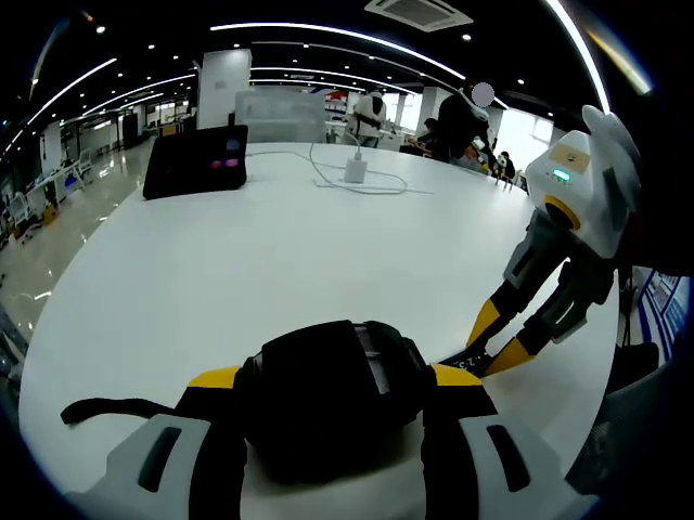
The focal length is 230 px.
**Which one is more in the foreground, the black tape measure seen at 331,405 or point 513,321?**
black tape measure seen at 331,405

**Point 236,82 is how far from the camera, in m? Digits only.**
3.517

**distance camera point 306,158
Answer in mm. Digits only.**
675

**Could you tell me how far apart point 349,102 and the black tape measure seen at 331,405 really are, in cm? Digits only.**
683.6

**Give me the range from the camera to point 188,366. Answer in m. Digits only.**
0.134

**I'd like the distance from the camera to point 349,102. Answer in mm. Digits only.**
5215

